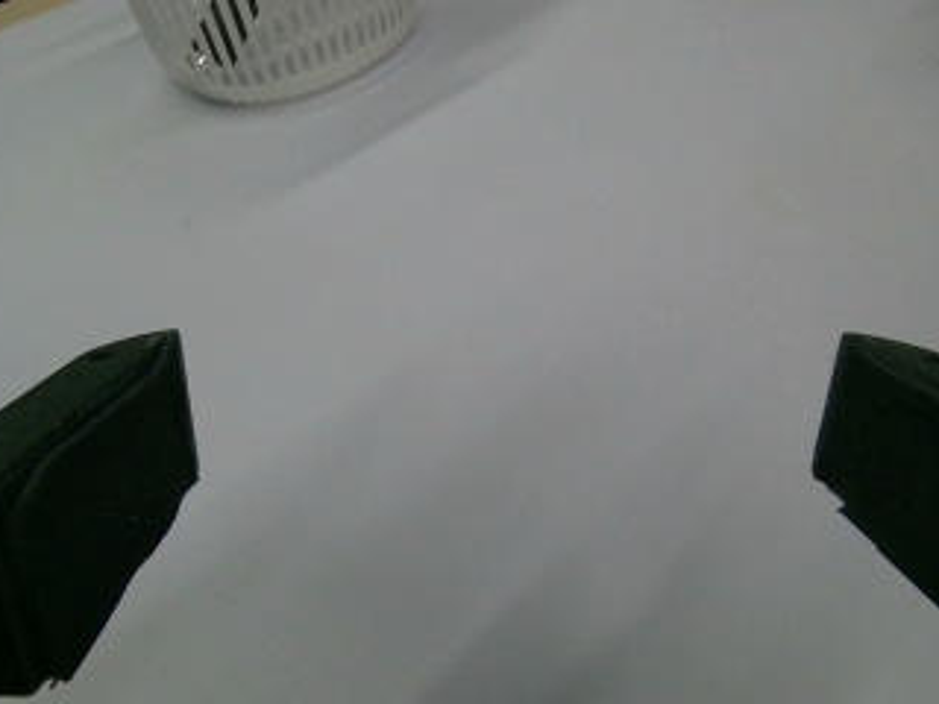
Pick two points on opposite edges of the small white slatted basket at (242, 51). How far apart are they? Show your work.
True size ~ 10.0 cm
Opposite edges: (154, 51), (388, 51)
Apparent size = 388 - 154 = 234 px
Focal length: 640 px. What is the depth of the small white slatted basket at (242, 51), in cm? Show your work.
Distance = focal length * true size / apparent size = 640 * 10.0 / 234 = 27.4 cm
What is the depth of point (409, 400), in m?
0.179
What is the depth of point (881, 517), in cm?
8.1
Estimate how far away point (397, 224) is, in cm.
22.4
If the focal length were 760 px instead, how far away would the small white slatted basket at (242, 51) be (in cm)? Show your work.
Distance = focal length * true size / apparent size = 760 * 10.0 / 234 = 32.5 cm
